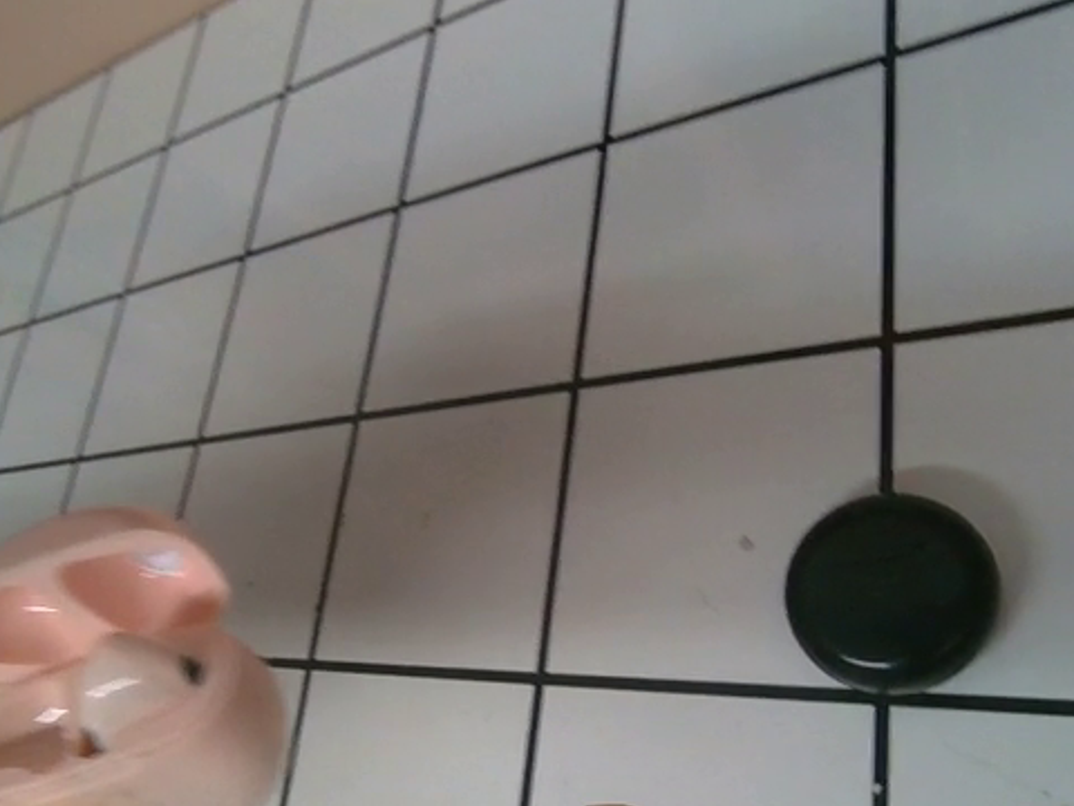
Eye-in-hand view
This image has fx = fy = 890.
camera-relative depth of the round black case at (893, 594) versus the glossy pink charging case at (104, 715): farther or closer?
Farther.

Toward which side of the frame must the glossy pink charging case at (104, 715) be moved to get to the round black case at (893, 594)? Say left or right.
Right.

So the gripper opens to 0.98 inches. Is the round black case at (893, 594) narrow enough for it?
No.

